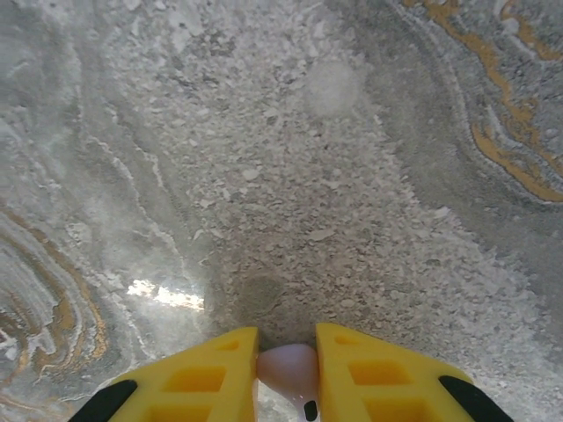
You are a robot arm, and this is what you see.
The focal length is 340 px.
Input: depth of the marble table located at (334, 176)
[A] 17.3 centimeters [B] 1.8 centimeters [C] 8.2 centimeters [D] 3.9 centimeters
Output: C
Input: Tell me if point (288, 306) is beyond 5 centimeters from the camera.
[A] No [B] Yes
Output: B
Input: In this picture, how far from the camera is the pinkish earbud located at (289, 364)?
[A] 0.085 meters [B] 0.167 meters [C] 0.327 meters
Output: A
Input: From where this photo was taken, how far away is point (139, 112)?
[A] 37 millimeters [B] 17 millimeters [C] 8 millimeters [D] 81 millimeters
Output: D
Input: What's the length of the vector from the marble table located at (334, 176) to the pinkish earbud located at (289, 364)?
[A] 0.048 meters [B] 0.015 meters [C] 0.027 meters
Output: A
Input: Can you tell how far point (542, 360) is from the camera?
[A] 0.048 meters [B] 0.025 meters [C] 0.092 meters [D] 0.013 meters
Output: C
